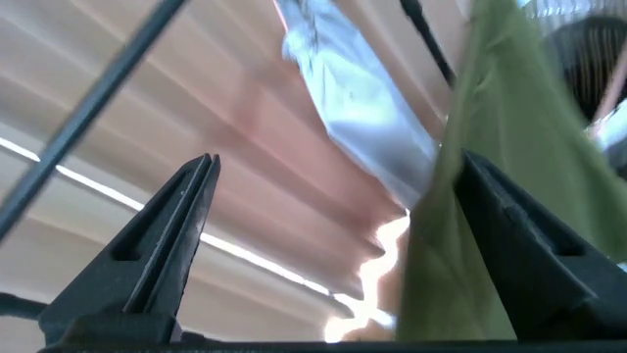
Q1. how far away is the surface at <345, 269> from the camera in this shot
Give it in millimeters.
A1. About 1065 millimeters.

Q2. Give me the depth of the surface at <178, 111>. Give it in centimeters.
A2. About 65.4 centimeters.

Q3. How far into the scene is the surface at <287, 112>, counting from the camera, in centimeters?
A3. About 78.8 centimeters.

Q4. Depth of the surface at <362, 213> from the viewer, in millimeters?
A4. About 1039 millimeters.

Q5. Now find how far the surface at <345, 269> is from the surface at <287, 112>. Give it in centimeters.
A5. About 57.5 centimeters.

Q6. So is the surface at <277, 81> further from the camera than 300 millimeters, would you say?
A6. Yes.

